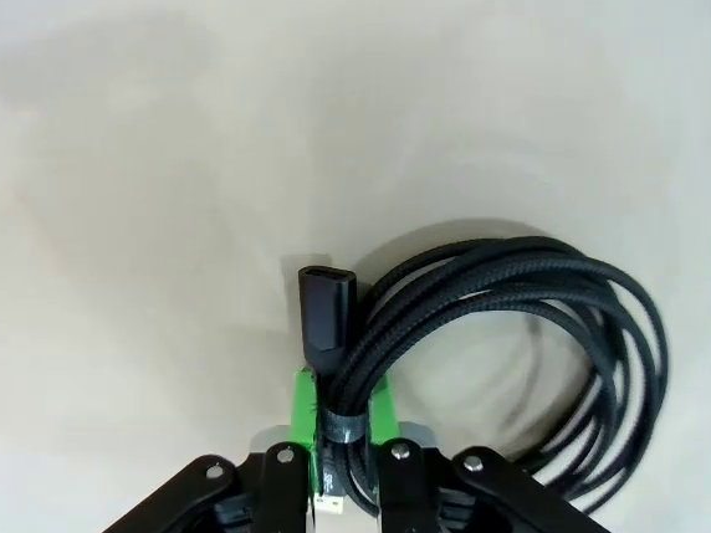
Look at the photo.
Q: How much extra distance from the camera does the point at (252, 322) have compared with the point at (516, 481)? Answer in a sentence.
A: Depth-wise, the point at (252, 322) exceeds the point at (516, 481) by 0.055 meters.
Q: Please tell me the depth of the point at (671, 491) as seen from the camera. Answer in a sentence.
A: The image puts the point at (671, 491) at a depth of 0.204 meters.
Q: Work out how far the point at (425, 377) is from the camera's viewpoint. Answer in a sentence.
A: Measured from the camera, the point at (425, 377) is 0.159 meters away.
Q: Depth to the point at (300, 390), please. Answer in a sentence.
A: Seen from the camera, the point at (300, 390) lies at a depth of 0.131 meters.
Q: What distance is there between the point at (671, 491) and the point at (425, 377)? Answer in a sentence.
A: Going straight from the point at (671, 491) to the point at (425, 377) covers 0.201 meters.
Q: How far away does the point at (243, 185) sit from the point where this was shot? Answer in a sentence.
A: The point at (243, 185) appears at a camera distance of 0.134 meters.
Q: How far are the point at (142, 123) and the point at (252, 322) from each other? Answer in a sentence.
A: The straight-line distance between the point at (142, 123) and the point at (252, 322) is 0.075 meters.
Q: distance from camera to the point at (142, 123)? Answer in a sentence.
A: Looking through the camera, the point at (142, 123) is about 0.126 meters away.
